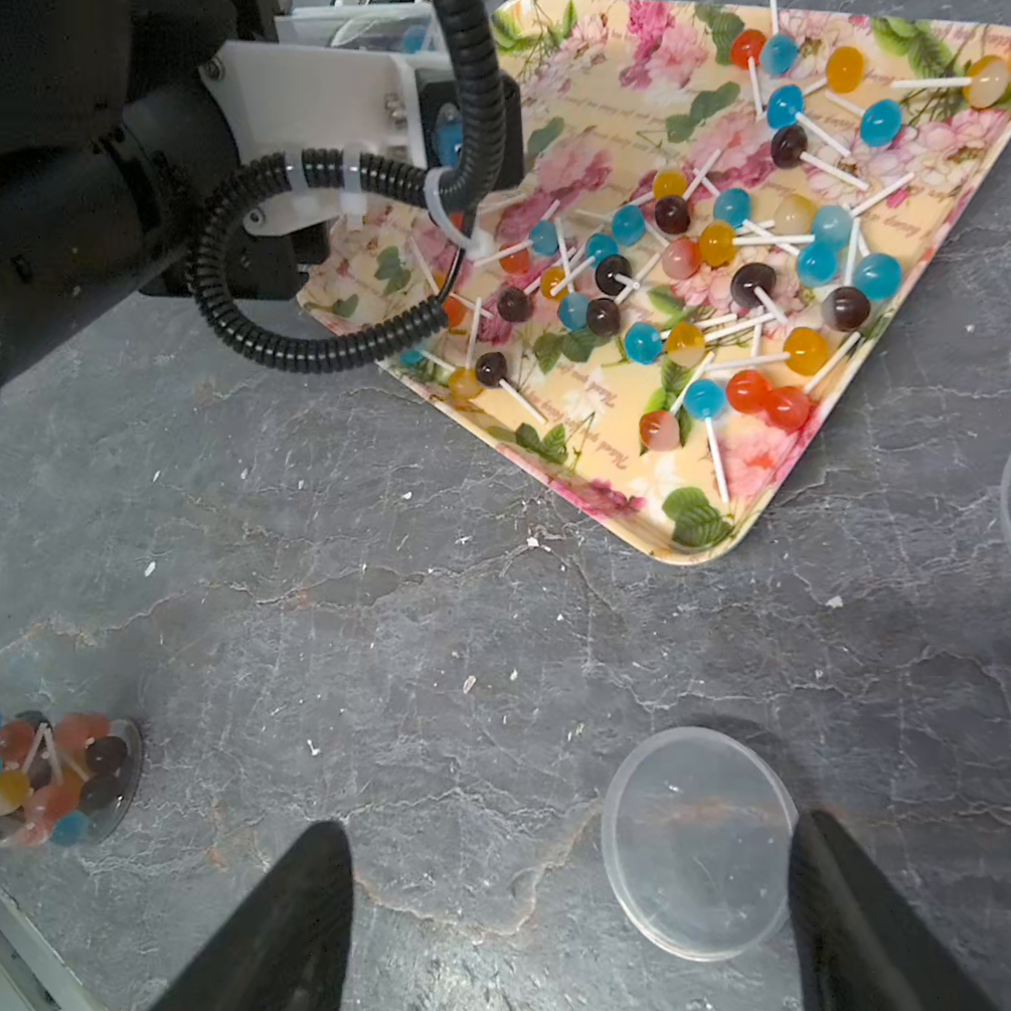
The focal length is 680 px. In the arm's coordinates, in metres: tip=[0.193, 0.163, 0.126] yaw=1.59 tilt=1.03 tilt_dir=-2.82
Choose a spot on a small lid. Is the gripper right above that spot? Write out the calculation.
Small lid: pixel (701, 812)
Going straight down, the gripper lands at: (754, 879)
Gap right in the picture ≈ -0.013 m
Gap up in the picture ≈ 0.016 m
Picture right, in the arm's axes = (cos(yaw), sin(yaw)) = (cos(1.59), sin(1.59)) = (-0.019, 1.000)
Picture up, in the arm's axes = (-sin(yaw), cos(yaw)) = (-1.000, -0.019)
Move = gap right · picture right + gap up · picture up = -0.013 · (-0.019, 1.000) + 0.016 · (-1.000, -0.019) = (-0.016, -0.013) m
Goal = tip + move = (0.193, 0.163) + (-0.016, -0.013) = (0.177, 0.150) m
Length of the move = √((-0.016)² + (-0.013)²) = 0.021 m
Lined up (within 0.02 m)? 0.021 ≥ 0.02, so no
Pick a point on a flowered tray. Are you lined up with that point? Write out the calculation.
Flowered tray: pixel (634, 87)
Going straight down, the gripper lands at: (754, 879)
Gap right in the picture ≈ -0.014 m
Gap up in the picture ≈ 0.317 m
Picture right, in the arm's axes = (cos(yaw), sin(yaw)) = (cos(1.59), sin(1.59)) = (-0.019, 1.000)
Picture up, in the arm's axes = (-sin(yaw), cos(yaw)) = (-1.000, -0.019)
Move = gap right · picture right + gap up · picture up = -0.014 · (-0.019, 1.000) + 0.317 · (-1.000, -0.019) = (-0.317, -0.020) m
Goal = tip + move = (0.193, 0.163) + (-0.317, -0.020) = (-0.124, 0.143) m
Length of the move = √((-0.317)² + (-0.020)²) = 0.318 m
Lined up (within 0.02 m)? 0.318 ≥ 0.02, so no
